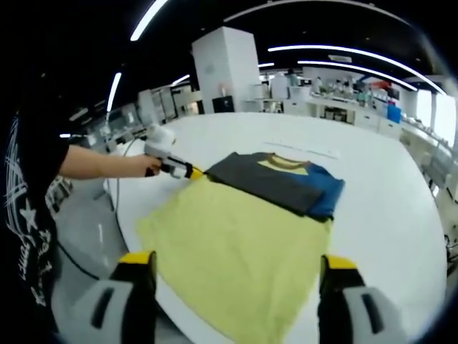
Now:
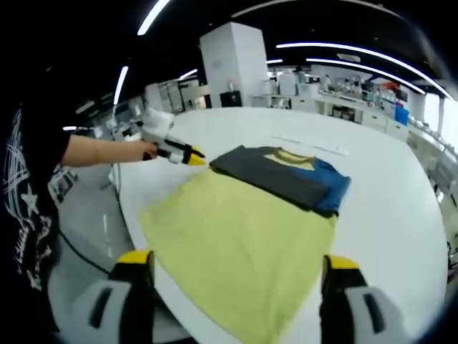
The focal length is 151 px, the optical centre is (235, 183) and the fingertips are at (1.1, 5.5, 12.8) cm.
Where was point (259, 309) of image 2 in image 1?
[257, 314]
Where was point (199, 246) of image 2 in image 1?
[196, 255]
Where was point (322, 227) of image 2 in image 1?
[317, 232]
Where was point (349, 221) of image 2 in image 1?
[345, 224]
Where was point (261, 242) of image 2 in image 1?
[257, 249]
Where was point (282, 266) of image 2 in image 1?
[278, 272]
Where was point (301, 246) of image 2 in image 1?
[297, 251]
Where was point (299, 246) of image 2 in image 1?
[295, 251]
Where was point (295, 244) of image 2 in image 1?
[290, 249]
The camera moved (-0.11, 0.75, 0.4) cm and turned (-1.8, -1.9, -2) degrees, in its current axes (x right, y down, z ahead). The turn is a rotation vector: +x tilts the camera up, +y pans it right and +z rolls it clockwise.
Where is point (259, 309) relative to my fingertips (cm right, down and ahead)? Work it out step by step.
Same point in image 1: (257, 314)
Lens distortion: too large to triangulate
Depth ≈ 13.6 cm
Right of the camera ≈ 3.0 cm
Down from the camera ≈ 15.4 cm
Offset = (right, down, depth) - fingertips = (3.0, 15.4, 13.6) - (1.1, 5.5, 12.8) = (1.9, 9.9, 0.8) cm
Between the fingers? no
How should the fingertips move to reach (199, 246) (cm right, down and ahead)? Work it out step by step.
Same point in image 1: (196, 255)
Lens distortion: small
Corrected for the turn = (196, 255) rotated by (1.8, 1.9, 2) degrees = (199, 247)
Parallax in y = 247 - 246 = 1 px, too small to triangulate
Depth ≈ 22.8 cm
Right of the camera ≈ -5.9 cm
Down from the camera ≈ 10.4 cm
Offset = (right, down, depth) - fingertips = (-5.9, 10.4, 22.8) - (1.1, 5.5, 12.8) = (-7.0, 4.9, 10.0) cm
Between the fingers? no
